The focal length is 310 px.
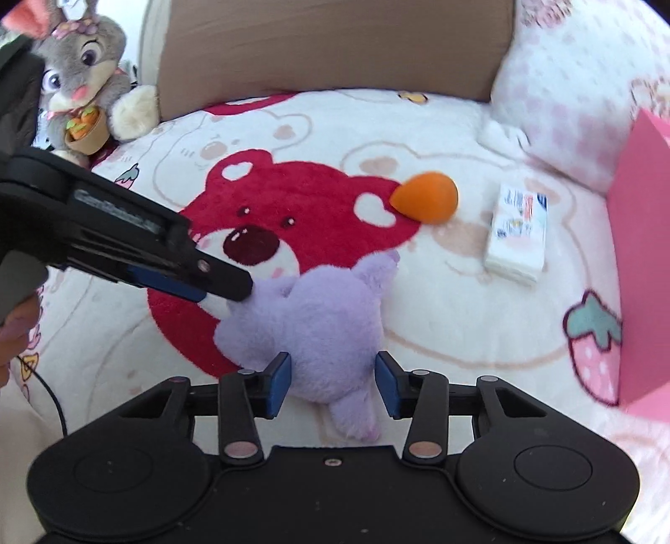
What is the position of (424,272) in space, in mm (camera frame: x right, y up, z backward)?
(63, 12, -207)

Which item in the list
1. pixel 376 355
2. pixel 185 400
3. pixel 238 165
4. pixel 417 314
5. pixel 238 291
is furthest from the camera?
pixel 238 165

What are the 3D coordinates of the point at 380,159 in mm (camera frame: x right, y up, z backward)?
(46, 125, -279)

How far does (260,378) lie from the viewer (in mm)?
98

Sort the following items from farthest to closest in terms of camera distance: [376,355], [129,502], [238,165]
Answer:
[238,165] → [376,355] → [129,502]

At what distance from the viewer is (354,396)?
5.00 inches

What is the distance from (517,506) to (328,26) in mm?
459

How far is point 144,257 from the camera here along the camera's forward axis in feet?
0.338

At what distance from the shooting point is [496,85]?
0.254 metres

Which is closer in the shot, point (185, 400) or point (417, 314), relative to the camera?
point (185, 400)

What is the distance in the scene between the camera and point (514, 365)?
157mm

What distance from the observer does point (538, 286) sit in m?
0.181

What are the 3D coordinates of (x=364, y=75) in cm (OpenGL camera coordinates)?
(4.3, 28.7, -34.3)

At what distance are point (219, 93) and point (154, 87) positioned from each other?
0.521 ft

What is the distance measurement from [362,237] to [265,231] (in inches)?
3.20

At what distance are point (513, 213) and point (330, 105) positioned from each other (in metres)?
0.275

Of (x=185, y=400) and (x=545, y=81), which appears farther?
(x=545, y=81)

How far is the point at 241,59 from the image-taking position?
36.6cm

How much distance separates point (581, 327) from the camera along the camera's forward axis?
0.157m

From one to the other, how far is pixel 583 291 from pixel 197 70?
1.956 ft

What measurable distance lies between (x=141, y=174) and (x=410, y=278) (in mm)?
405

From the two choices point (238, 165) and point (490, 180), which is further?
point (238, 165)

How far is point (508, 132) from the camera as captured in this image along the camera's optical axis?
0.242 metres
